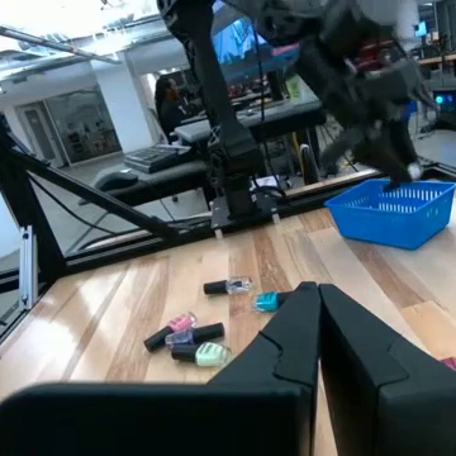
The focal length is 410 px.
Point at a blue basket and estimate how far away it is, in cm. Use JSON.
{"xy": [398, 217], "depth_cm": 50.2}
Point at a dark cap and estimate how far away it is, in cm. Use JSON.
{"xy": [184, 352], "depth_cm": 41.2}
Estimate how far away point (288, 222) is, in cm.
73.0
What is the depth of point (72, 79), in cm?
442.6
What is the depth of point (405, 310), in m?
0.407
